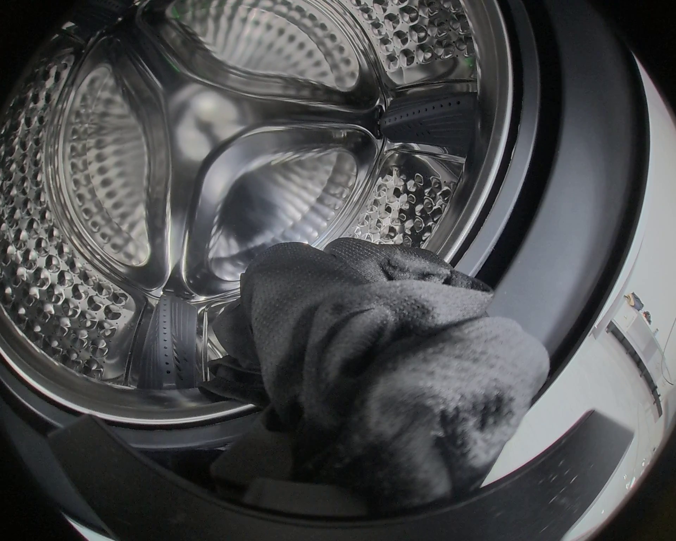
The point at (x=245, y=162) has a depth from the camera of 174 millimetres.
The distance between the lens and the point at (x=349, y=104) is 176 millimetres.
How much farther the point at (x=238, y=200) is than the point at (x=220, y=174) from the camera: 27 millimetres.
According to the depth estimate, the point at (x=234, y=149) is 162 millimetres from the camera.
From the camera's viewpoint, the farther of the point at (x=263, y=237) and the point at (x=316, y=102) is the point at (x=263, y=237).
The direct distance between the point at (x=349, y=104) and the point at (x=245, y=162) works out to 144 millimetres.
